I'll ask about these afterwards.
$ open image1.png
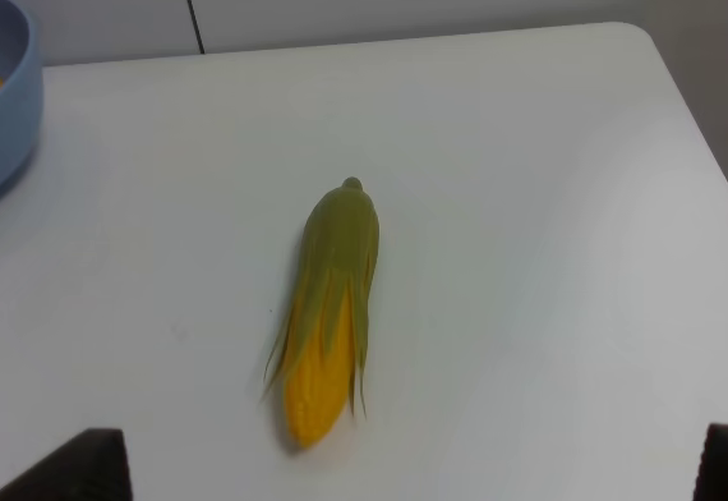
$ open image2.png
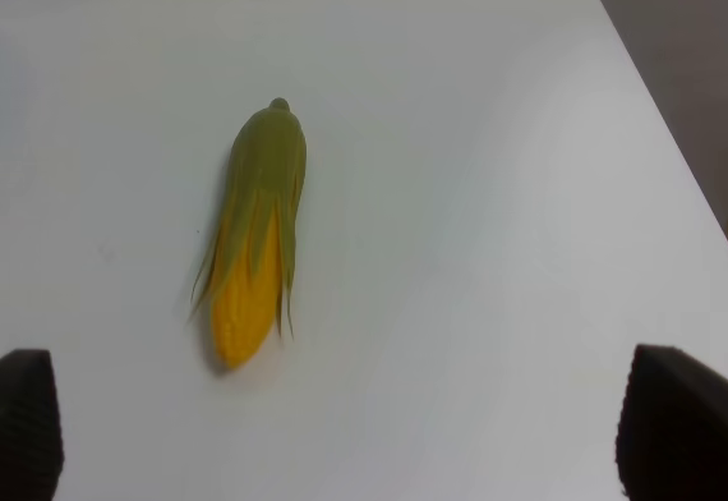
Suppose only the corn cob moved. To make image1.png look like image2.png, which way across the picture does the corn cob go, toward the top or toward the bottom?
Toward the top
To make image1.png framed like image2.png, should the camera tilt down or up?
Down
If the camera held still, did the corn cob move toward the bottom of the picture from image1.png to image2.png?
No
